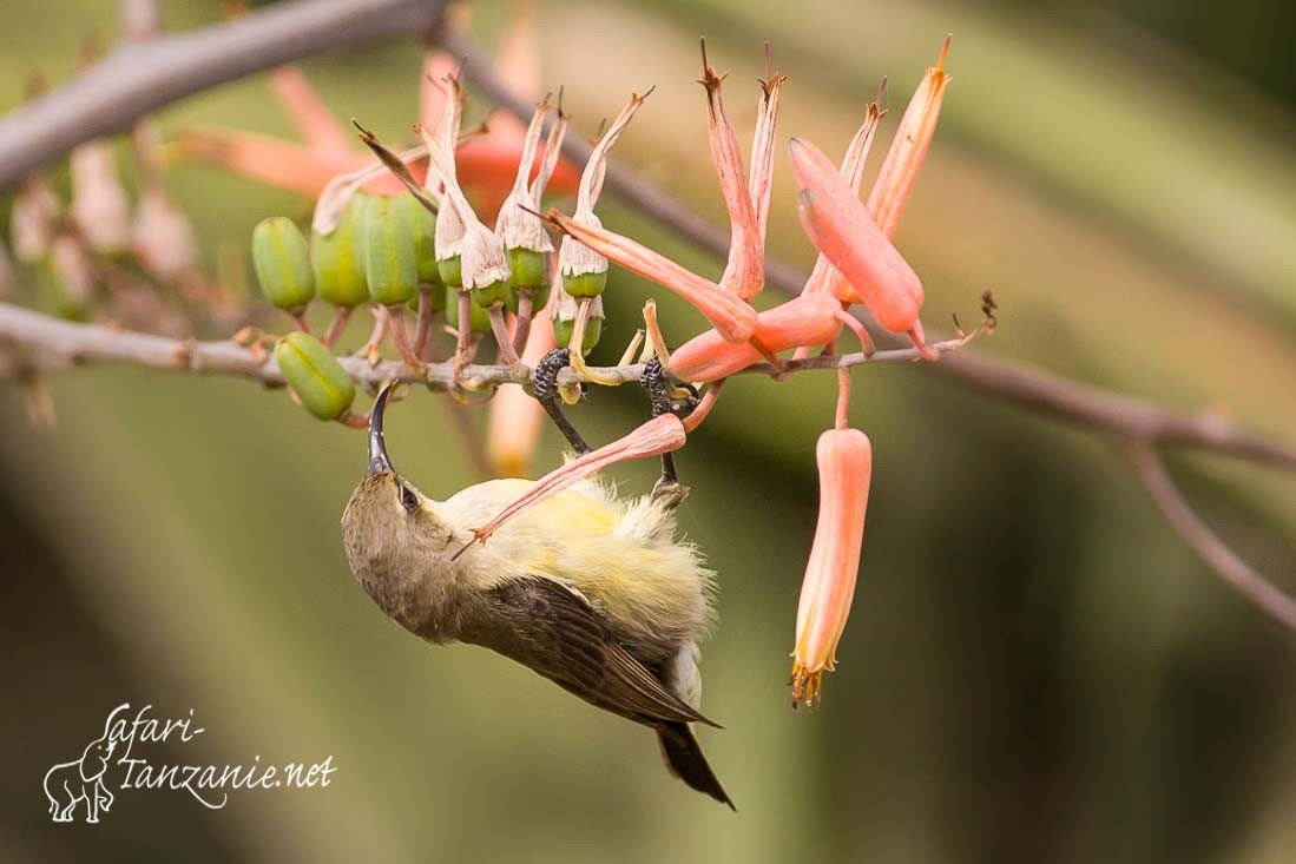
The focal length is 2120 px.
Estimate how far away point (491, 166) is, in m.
0.445
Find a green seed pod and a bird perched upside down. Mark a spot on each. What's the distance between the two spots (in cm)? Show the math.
Green seed pod: pixel (342, 258), depth: about 32.2 cm
Bird perched upside down: pixel (548, 591), depth: about 38.2 cm
Difference in the image plane: about 6.2 cm
Depth difference = 38.2 - 32.2 = 6.0 cm
Straight-line distance = sqrt(difference in the image plane^2 + depth difference^2) = sqrt(6.2^2 + 6.0^2) = 8.6 cm
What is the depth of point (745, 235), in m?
0.282
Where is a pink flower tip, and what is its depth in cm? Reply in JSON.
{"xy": [833, 559], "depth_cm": 28.1}
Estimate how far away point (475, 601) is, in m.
0.385
